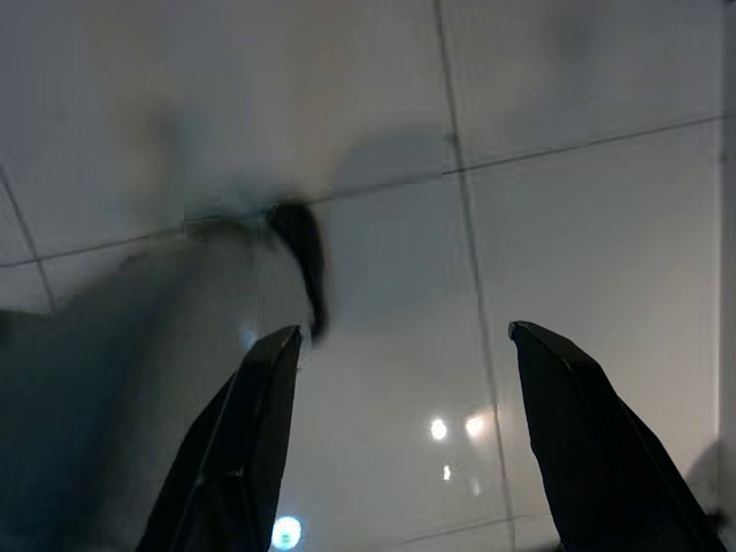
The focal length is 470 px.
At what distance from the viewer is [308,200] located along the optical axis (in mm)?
631

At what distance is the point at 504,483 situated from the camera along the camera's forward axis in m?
0.776

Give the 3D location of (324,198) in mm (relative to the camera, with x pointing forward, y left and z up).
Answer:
(636, 59, 98)

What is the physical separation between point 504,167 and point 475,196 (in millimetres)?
56

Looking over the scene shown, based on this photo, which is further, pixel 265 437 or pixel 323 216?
pixel 323 216

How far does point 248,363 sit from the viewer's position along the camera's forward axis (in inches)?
3.56

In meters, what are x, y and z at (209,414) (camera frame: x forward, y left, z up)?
(0.080, 0.027, -0.025)

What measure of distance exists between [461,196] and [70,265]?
54.0cm

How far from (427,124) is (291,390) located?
1.849 feet

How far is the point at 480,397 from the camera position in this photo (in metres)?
0.725

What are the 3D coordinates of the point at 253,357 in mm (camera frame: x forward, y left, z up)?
(93, 23, -17)

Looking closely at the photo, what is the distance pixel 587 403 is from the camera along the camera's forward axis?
3.10 inches

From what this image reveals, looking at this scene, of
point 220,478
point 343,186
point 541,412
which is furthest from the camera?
point 343,186

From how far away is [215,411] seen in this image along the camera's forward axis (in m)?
0.080

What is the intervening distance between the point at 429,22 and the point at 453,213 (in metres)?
0.250

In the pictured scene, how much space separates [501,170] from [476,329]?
0.231 m

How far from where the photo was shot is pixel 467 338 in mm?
693

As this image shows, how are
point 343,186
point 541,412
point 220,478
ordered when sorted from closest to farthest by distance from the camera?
1. point 220,478
2. point 541,412
3. point 343,186

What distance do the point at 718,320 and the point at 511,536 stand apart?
492mm

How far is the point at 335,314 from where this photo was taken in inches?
26.57

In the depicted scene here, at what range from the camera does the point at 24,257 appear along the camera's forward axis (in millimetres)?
627

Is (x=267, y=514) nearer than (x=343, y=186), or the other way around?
(x=267, y=514)

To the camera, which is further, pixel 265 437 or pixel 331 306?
pixel 331 306
